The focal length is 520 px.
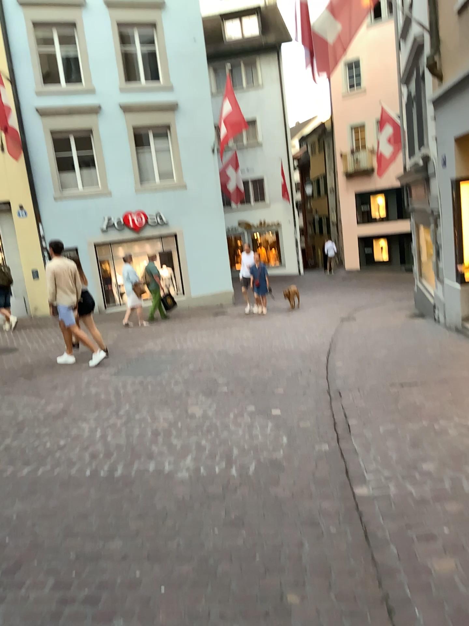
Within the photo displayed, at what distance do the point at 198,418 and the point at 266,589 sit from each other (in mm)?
2399

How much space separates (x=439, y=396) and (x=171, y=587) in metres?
3.19

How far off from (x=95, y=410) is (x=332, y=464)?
2397 mm

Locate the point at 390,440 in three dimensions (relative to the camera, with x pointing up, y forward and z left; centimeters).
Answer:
(-96, 374, -113)

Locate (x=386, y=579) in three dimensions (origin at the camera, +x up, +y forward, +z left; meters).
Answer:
(-1.16, 2.20, -0.65)

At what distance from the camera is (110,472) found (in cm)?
346

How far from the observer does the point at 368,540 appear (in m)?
2.50

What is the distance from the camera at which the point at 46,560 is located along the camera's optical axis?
8.16 feet

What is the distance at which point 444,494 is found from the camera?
113 inches

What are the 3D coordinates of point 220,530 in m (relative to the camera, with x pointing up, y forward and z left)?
(-1.15, 2.67, 0.07)

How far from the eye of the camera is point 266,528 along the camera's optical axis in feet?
8.77

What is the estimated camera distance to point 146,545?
2566 millimetres

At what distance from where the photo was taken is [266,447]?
378cm

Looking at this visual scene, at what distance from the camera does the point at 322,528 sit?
2646 millimetres

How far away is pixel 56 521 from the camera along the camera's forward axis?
286 cm
